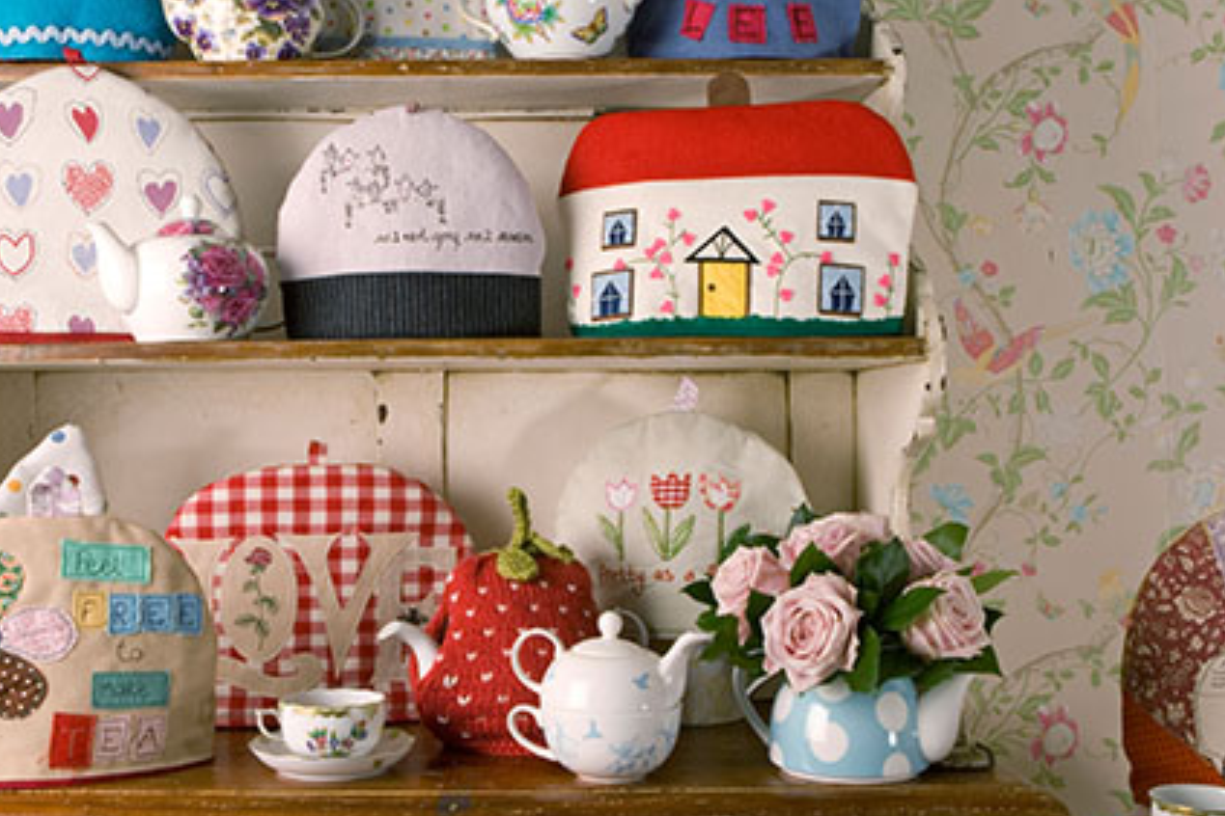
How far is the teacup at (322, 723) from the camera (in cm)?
153.3
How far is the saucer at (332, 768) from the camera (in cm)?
154.2
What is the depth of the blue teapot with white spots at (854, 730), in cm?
151.7
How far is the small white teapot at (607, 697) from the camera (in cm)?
152.1
